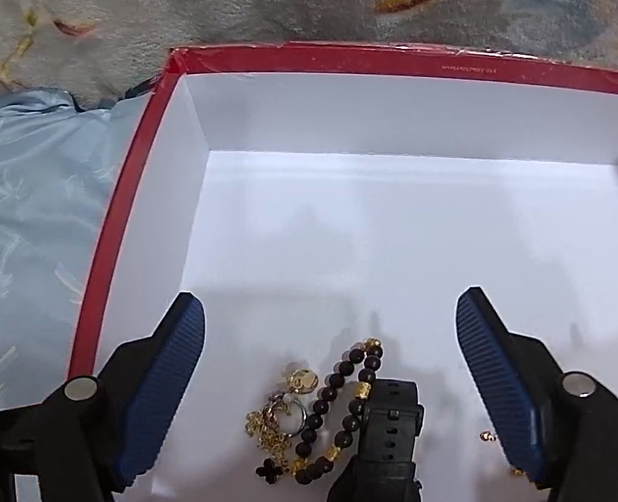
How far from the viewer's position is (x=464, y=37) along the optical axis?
29.9 centimetres

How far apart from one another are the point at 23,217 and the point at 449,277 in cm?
30.1

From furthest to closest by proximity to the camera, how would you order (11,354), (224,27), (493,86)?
(224,27) > (11,354) > (493,86)

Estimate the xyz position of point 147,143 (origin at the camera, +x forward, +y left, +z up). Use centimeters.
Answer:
(20.7, 7.9, 5.0)

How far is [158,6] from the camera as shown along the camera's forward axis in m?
0.28

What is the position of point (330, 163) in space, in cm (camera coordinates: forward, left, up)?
(29.1, -1.4, 5.7)

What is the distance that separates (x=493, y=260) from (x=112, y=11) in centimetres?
31.9

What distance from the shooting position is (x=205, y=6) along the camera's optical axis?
0.944 feet

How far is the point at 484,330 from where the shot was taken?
9.9 centimetres

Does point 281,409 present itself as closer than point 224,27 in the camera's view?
Yes

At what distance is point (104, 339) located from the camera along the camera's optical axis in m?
0.17

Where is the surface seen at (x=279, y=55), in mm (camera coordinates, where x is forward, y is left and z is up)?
(223, 16, 102)

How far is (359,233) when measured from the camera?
0.27 m

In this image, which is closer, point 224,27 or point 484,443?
point 484,443

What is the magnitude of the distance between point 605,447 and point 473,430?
0.573 feet

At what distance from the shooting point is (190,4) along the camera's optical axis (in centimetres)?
28.6

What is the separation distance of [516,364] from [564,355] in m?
0.18

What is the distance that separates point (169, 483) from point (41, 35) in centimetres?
34.7

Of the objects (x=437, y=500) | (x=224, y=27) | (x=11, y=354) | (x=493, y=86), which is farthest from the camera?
(x=224, y=27)

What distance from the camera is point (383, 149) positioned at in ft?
0.94

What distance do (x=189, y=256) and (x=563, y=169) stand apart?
0.26 meters

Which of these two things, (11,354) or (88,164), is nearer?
(11,354)

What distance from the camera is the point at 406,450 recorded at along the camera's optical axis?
18.5cm
